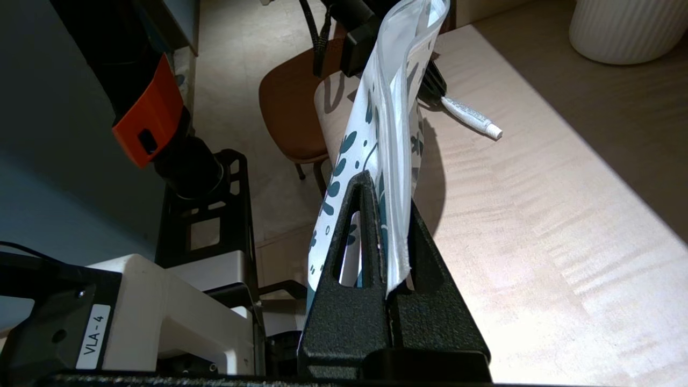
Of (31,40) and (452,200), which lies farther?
(31,40)

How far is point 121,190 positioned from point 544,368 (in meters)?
1.229

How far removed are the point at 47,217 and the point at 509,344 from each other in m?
1.106

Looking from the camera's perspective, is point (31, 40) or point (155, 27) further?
point (155, 27)

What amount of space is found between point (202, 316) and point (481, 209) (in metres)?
0.295

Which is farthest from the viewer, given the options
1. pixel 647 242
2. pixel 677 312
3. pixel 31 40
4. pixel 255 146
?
pixel 255 146

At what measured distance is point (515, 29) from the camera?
1.328 feet

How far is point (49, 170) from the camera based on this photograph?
2.894 feet

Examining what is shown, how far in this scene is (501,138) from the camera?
0.321m

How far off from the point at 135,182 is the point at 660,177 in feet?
4.357

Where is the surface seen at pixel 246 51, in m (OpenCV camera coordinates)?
(-0.622, -0.914, 2.219)

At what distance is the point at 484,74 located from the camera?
377 mm

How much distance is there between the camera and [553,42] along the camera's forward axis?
1.235ft

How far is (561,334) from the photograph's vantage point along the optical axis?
220 mm

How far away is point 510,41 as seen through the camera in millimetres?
395

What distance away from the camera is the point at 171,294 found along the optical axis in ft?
1.028

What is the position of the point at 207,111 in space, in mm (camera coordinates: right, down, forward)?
(-768, -461, 1943)

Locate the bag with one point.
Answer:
[388, 97]
